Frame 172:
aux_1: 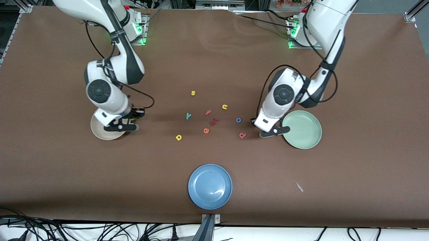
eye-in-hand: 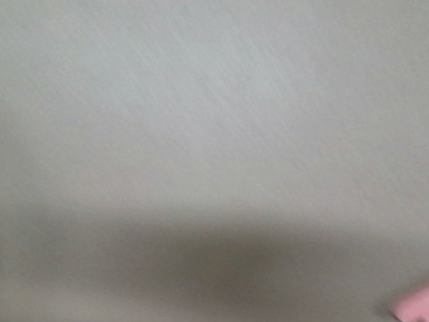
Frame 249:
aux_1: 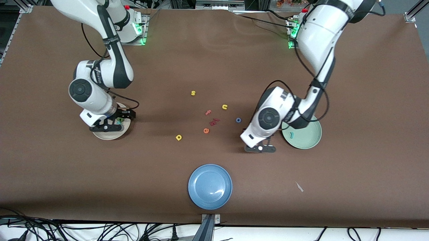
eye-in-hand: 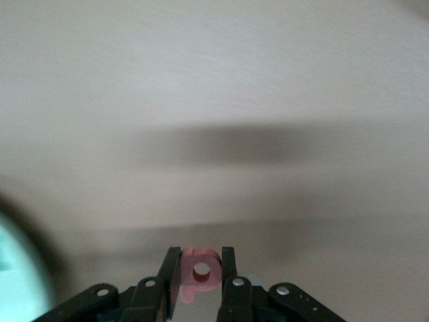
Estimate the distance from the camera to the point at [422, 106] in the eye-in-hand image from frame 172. Somewhere near 19 centimetres.
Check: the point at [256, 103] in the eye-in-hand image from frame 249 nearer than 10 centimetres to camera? No
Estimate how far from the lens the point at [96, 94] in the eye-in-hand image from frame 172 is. Depth: 20 centimetres.
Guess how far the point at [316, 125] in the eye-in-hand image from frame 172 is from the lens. Somewhere near 20 centimetres.
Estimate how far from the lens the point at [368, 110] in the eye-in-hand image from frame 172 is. Approximately 20 centimetres.
